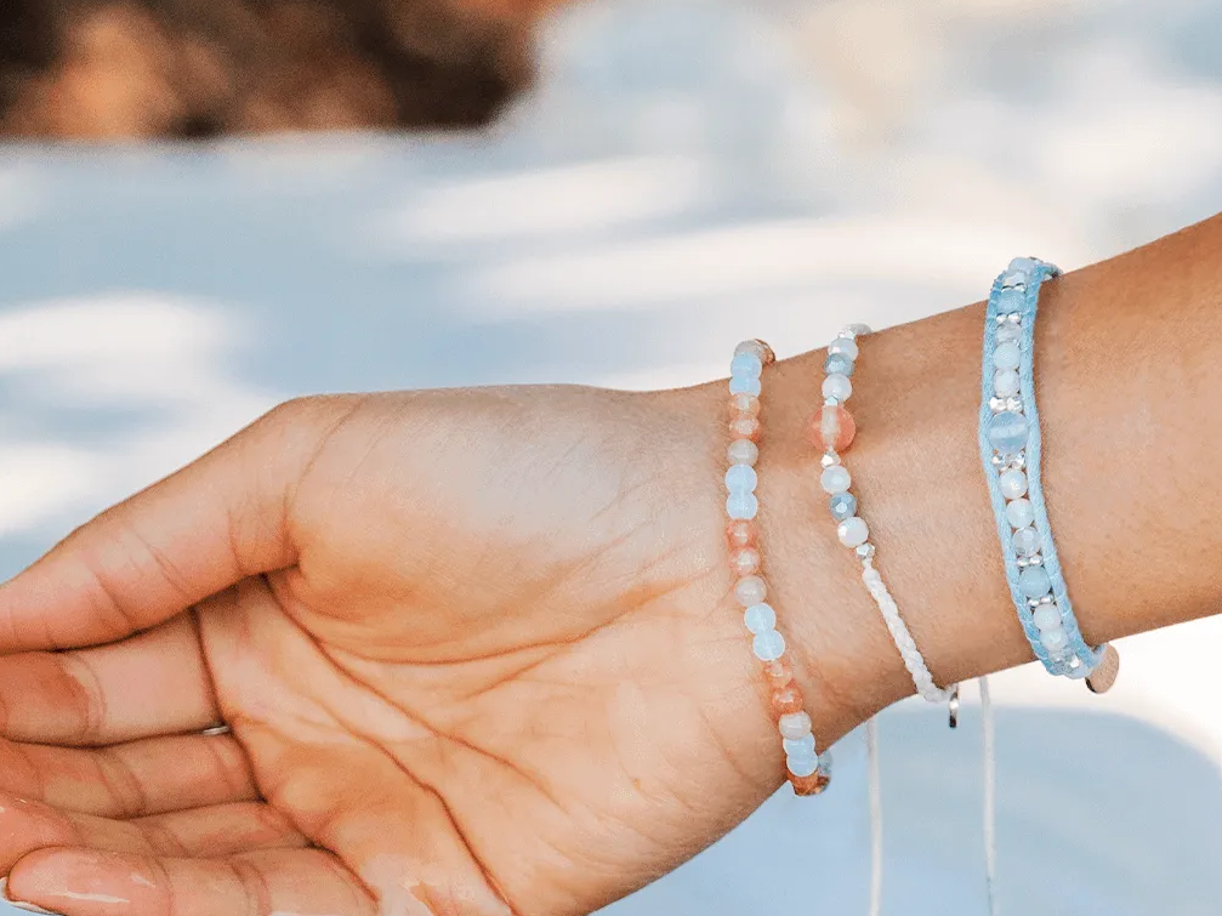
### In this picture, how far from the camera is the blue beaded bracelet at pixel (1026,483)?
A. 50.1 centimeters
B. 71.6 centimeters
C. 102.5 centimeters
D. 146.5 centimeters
A. 50.1 centimeters

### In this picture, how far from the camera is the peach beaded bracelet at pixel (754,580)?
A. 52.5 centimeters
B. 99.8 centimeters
A. 52.5 centimeters

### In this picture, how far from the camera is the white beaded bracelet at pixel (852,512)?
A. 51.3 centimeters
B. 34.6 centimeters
A. 51.3 centimeters

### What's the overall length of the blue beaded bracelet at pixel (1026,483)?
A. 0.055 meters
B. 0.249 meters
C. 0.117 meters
A. 0.055 meters

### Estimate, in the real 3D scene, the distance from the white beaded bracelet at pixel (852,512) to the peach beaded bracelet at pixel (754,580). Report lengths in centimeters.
2.0 centimeters

